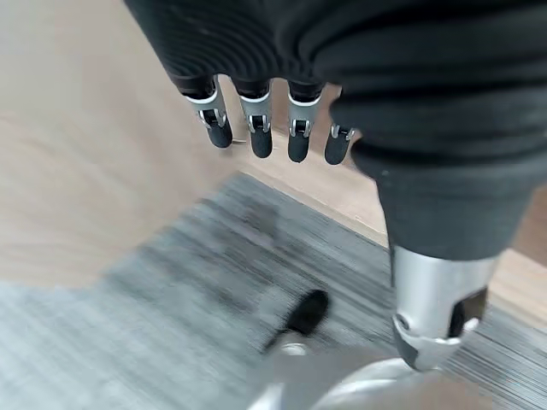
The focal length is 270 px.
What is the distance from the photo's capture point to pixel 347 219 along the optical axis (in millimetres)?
589

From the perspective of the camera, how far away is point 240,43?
71 millimetres

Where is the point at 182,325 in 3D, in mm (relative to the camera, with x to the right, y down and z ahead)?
(-201, 220, 557)

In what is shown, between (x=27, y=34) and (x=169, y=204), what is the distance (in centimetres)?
32.4

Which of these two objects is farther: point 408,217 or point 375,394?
point 375,394

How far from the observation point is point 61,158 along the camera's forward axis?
0.952 feet

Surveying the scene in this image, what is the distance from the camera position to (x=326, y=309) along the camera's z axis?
0.570 metres

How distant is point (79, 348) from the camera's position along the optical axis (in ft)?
1.767

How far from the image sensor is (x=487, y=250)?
0.211ft

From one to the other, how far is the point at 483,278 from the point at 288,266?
53.9cm

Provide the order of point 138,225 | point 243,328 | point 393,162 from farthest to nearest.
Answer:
1. point 243,328
2. point 138,225
3. point 393,162

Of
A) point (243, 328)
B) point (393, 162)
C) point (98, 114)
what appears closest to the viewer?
point (393, 162)

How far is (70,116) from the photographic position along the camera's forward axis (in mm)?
264

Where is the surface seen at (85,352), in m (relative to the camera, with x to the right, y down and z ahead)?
(-0.390, 0.268, 0.537)

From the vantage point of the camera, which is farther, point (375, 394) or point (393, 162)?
point (375, 394)

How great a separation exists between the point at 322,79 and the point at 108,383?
67.1cm

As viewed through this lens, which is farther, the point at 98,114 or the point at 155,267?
the point at 155,267

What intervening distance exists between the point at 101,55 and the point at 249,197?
0.426m

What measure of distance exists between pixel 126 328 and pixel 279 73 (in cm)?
62.7

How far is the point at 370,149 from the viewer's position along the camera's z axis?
6.4 centimetres

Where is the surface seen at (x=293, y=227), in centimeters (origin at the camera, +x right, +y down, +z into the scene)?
(3.4, 1.9, 62.8)

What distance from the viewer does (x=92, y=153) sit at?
311 millimetres
